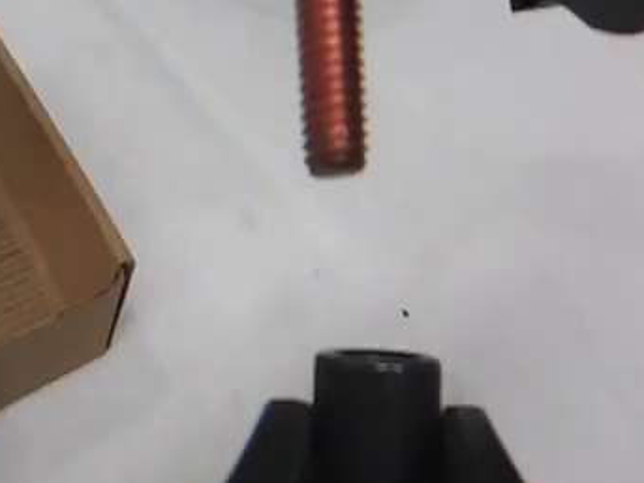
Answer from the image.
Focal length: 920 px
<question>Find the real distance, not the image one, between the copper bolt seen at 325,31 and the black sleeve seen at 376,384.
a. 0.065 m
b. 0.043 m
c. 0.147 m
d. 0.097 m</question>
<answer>b.</answer>
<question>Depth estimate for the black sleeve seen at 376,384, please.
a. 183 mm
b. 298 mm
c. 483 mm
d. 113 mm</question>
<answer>d.</answer>
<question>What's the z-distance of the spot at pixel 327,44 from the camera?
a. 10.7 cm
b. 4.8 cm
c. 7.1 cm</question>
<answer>a.</answer>
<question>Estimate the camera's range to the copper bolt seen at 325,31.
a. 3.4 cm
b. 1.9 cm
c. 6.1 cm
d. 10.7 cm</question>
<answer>d.</answer>
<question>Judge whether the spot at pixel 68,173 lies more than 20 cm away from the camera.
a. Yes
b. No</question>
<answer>a.</answer>
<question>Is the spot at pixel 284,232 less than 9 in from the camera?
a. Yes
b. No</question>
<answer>b.</answer>
